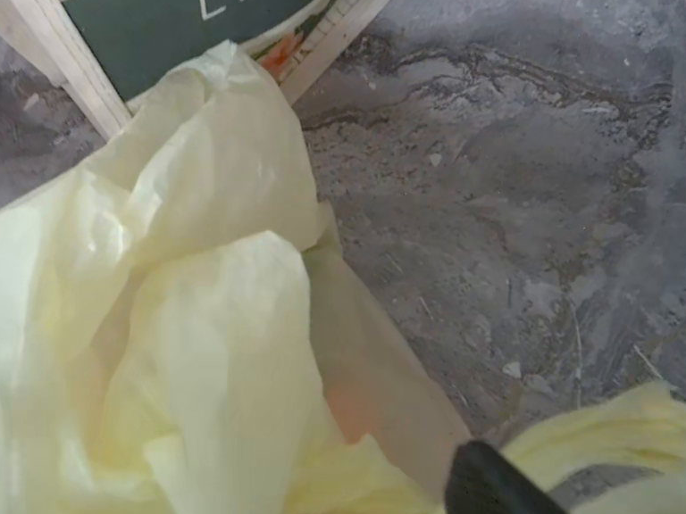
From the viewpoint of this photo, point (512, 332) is 28.0 centimeters away.
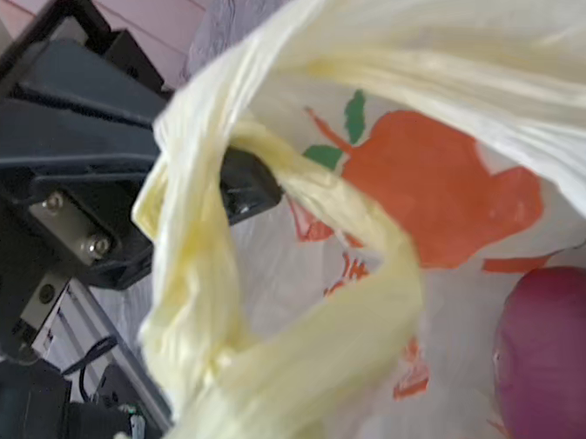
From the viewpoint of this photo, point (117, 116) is 15.1 centimeters away.
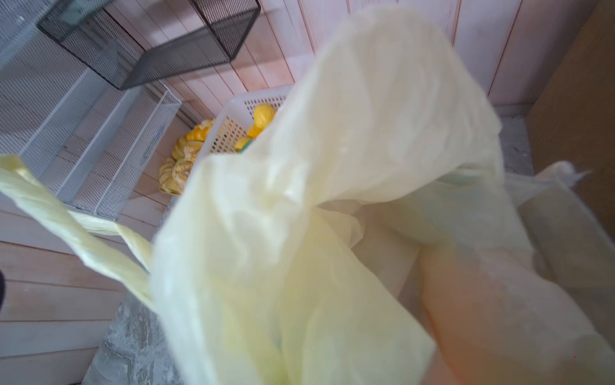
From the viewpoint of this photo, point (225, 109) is 52.7 centimeters away.
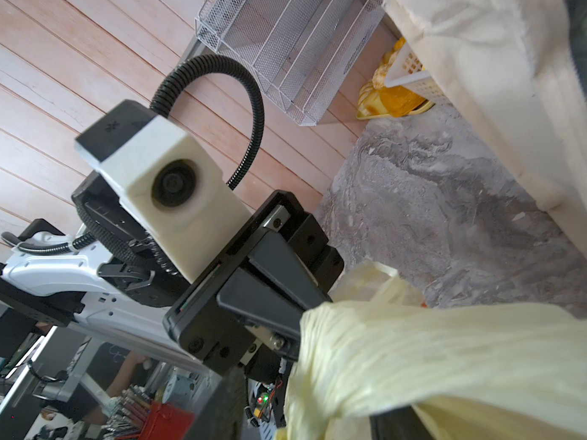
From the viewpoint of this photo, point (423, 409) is 7.9 centimeters away.
